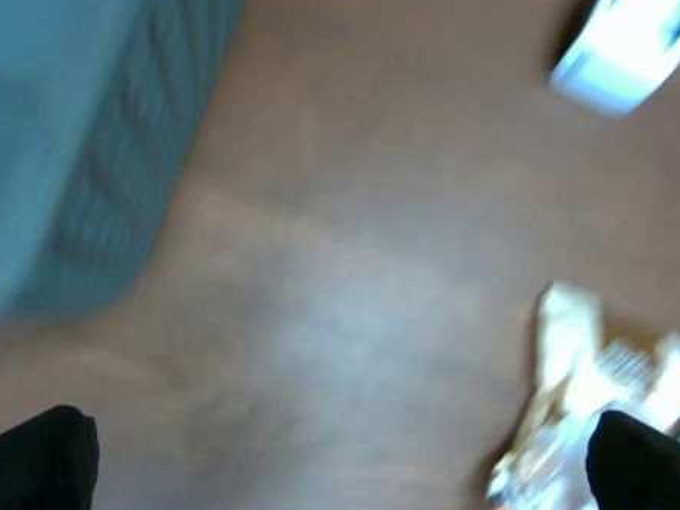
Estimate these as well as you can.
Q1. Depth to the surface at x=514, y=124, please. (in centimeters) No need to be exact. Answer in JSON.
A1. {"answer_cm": 48}

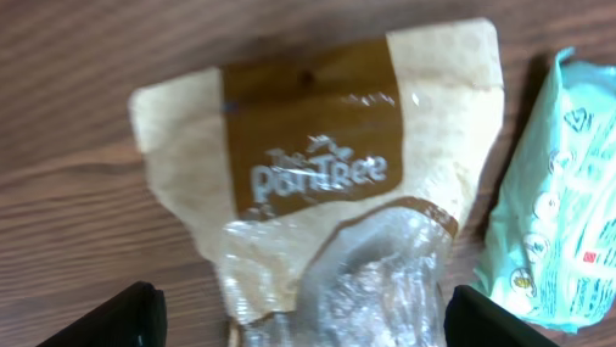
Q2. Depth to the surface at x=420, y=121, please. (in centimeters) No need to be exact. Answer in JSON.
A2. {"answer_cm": 16}

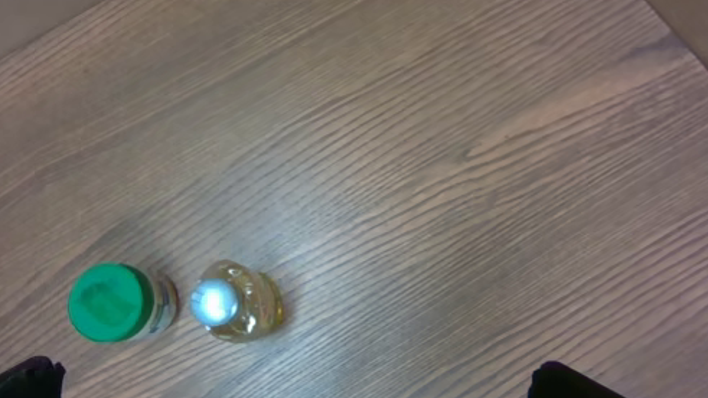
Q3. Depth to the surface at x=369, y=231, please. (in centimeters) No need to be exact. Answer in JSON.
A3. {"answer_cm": 47}

